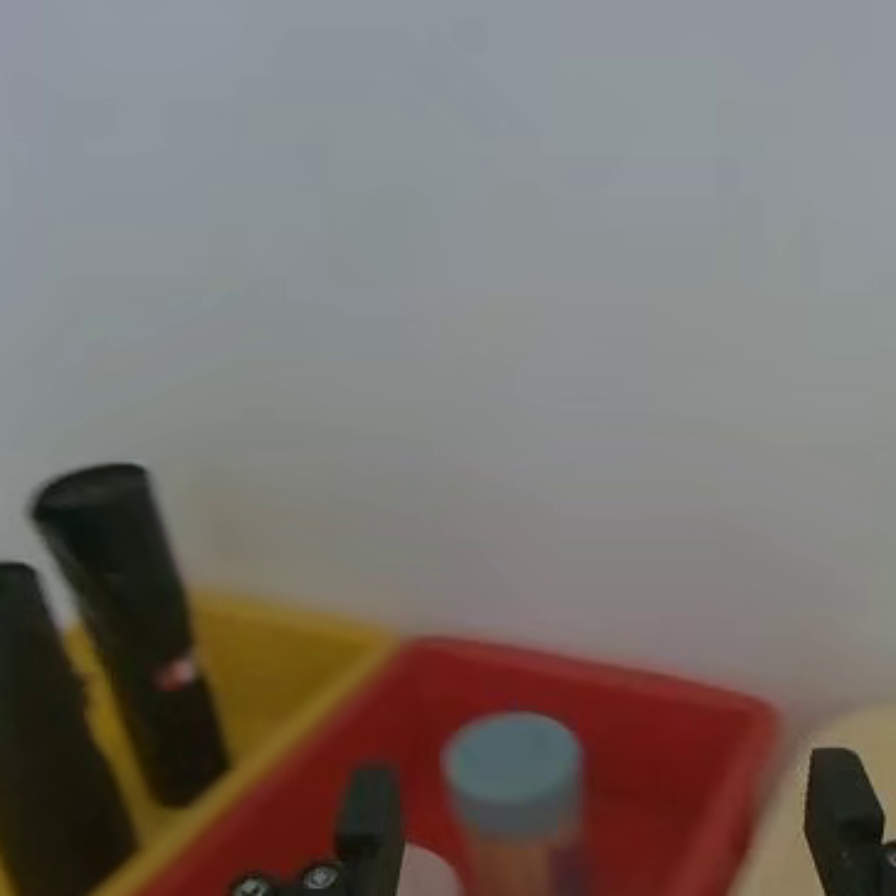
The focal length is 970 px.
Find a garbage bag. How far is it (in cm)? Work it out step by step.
Position in the image: (122, 613)
Opposite edges: (97, 652), (188, 614)
Size in the image = sqrt((188 - 97)^2 + (652 - 614)^2) = 99 px
Physical size: about 4.1 cm
Distance = focal length * physical size / size in the image = 970 * 4.1 / 99 = 40.2 cm
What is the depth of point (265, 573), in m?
0.51
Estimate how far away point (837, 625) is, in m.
0.38
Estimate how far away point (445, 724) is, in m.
0.46
